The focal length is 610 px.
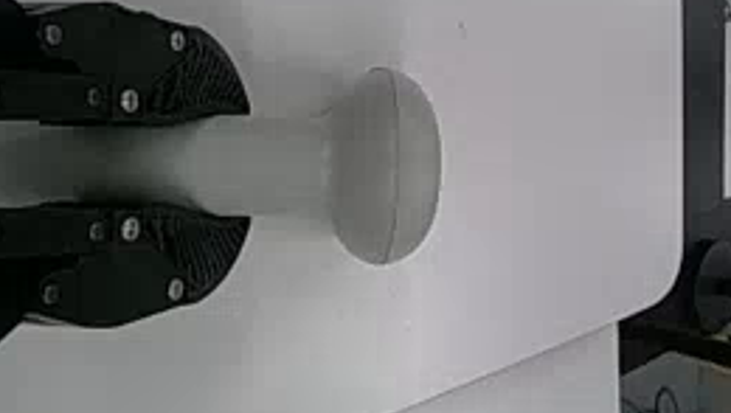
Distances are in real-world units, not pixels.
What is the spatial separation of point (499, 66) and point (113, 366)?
0.705 feet

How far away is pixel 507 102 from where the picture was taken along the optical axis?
31.1 centimetres

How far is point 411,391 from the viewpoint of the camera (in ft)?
0.97

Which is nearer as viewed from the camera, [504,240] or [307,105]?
[307,105]

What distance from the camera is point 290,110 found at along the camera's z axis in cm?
24.5

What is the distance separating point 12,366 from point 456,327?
0.603 feet

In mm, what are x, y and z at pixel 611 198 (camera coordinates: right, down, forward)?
(156, -5, 371)

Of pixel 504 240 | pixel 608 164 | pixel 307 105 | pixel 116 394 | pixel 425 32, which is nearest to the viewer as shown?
pixel 116 394

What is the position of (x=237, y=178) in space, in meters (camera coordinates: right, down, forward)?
(-0.039, -0.009, 0.199)

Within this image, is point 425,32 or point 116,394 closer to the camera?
point 116,394

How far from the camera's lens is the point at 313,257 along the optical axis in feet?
0.84

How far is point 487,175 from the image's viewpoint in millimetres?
308

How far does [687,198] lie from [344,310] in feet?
6.19

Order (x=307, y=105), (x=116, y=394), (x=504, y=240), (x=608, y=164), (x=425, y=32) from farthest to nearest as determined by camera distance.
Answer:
(x=608, y=164), (x=504, y=240), (x=425, y=32), (x=307, y=105), (x=116, y=394)

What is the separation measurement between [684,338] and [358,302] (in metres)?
1.20

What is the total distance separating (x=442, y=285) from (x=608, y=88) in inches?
6.69

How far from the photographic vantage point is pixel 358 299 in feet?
0.89

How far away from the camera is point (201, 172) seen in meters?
0.20

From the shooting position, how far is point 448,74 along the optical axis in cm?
28.8

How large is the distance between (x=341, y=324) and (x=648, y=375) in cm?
180.5

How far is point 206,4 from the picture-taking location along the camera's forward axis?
222 mm

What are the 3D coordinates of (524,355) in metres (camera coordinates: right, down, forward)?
(0.089, 0.083, 0.337)

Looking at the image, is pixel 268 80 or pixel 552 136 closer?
pixel 268 80
